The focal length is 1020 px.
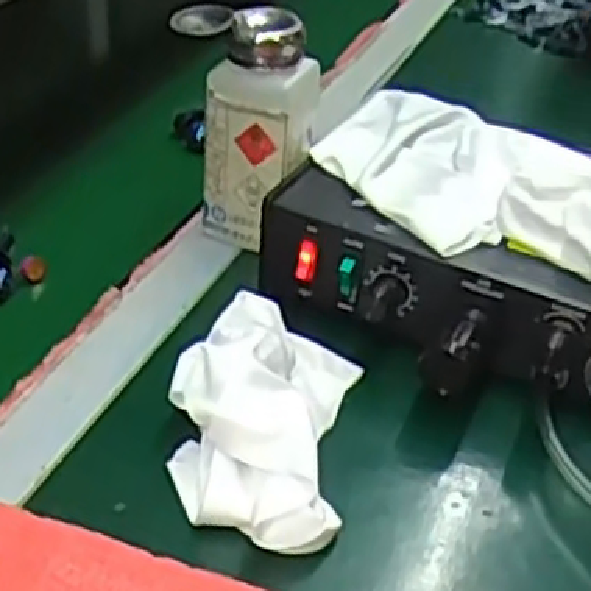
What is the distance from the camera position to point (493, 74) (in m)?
0.834

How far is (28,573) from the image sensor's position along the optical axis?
37.3cm

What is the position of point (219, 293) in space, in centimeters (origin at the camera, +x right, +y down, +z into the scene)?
(-4.1, -0.1, 53.8)

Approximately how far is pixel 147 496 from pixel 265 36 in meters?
0.237

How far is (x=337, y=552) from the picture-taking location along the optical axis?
0.407m

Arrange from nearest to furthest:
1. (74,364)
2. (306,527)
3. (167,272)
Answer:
1. (306,527)
2. (74,364)
3. (167,272)

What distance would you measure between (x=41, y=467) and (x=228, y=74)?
21.7cm

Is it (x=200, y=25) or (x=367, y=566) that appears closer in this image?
(x=367, y=566)

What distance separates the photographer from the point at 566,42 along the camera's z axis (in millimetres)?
824

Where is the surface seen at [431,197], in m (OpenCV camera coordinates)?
(0.066, -0.048, 0.499)

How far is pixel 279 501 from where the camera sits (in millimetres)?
398

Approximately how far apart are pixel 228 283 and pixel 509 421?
16.6 centimetres

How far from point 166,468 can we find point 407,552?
0.356ft

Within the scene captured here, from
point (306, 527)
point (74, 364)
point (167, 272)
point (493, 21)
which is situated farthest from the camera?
point (493, 21)

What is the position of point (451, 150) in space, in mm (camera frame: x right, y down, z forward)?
(83, -77, 547)

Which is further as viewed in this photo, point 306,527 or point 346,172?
point 346,172

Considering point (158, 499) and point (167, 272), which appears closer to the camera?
point (158, 499)

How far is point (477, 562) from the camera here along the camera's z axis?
40.8 centimetres

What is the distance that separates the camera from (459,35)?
84.8cm

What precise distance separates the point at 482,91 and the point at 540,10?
0.093m

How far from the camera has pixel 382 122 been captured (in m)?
0.570

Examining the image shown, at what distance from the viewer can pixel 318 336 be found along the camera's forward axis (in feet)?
1.649

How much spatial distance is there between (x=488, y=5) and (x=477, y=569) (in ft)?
1.954
